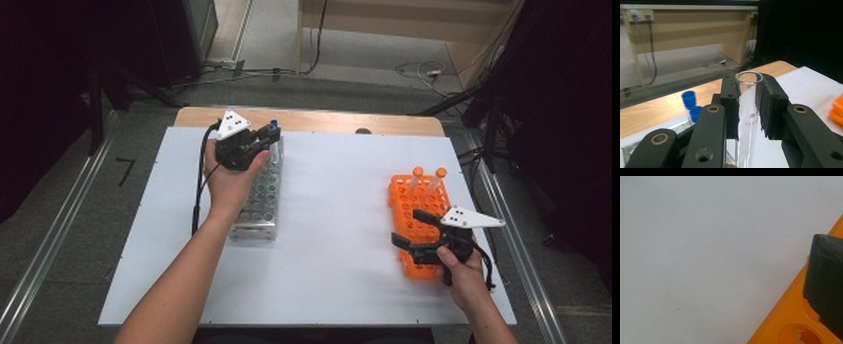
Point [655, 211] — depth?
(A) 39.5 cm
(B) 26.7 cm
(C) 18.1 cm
B
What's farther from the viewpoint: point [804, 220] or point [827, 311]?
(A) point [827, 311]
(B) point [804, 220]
B
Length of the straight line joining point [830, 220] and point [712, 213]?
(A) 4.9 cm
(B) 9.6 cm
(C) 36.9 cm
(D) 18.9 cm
B
